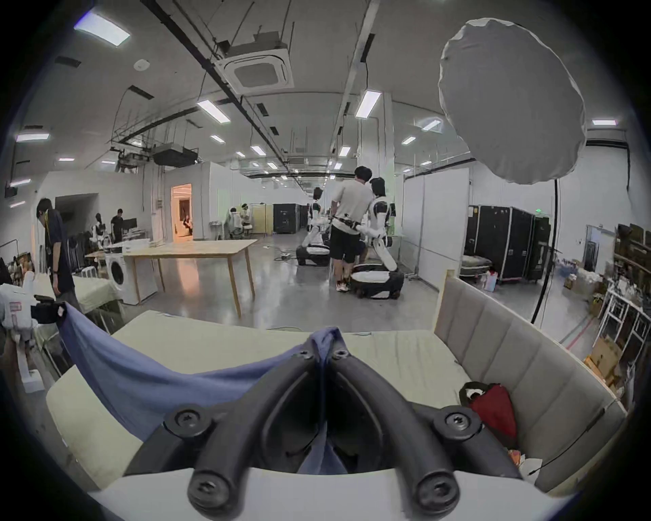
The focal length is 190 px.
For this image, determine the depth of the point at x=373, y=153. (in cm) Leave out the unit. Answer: 509.4
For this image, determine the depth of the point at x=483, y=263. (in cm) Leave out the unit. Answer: 287.3
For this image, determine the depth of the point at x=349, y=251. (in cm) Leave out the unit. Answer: 248.5
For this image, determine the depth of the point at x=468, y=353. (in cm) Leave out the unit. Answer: 62.5
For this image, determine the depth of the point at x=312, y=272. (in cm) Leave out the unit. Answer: 350.8
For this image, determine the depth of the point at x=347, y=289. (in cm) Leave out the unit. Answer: 259.1
